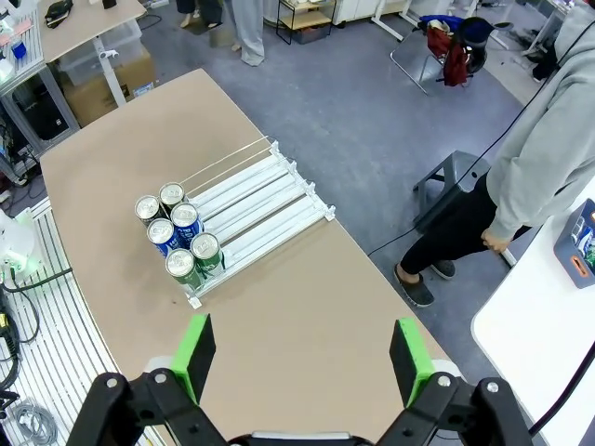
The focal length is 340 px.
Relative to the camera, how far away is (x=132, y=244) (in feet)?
2.33

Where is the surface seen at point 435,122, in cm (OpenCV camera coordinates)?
(99.5, -77.7, 216.5)

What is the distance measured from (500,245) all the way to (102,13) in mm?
2119

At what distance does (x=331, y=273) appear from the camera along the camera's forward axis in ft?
2.37

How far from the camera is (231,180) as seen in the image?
2.597 ft

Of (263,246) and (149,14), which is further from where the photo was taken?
(149,14)

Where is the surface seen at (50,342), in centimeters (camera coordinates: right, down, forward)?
(-67.7, 30.7, 70.7)

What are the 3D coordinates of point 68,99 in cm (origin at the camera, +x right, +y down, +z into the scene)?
(-136.1, -78.2, 155.8)

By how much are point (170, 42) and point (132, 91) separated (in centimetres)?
80.6

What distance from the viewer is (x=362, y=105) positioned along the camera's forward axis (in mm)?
2139

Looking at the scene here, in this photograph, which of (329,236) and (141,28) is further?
(141,28)

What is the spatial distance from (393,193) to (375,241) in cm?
33.3

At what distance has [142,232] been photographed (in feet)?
2.38

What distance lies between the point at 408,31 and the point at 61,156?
301.1cm

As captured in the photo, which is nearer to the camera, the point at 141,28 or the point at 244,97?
the point at 244,97

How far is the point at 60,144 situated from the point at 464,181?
166.0 centimetres

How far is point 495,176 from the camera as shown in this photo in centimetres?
84.9

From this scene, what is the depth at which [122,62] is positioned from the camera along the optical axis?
1.64 metres

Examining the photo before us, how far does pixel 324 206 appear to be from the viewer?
0.78 m

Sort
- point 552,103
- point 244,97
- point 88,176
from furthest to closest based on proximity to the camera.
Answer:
point 244,97 > point 88,176 > point 552,103

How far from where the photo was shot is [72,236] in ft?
2.31

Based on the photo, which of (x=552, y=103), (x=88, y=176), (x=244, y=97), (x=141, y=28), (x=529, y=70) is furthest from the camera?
(x=529, y=70)

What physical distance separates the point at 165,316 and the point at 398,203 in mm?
1514
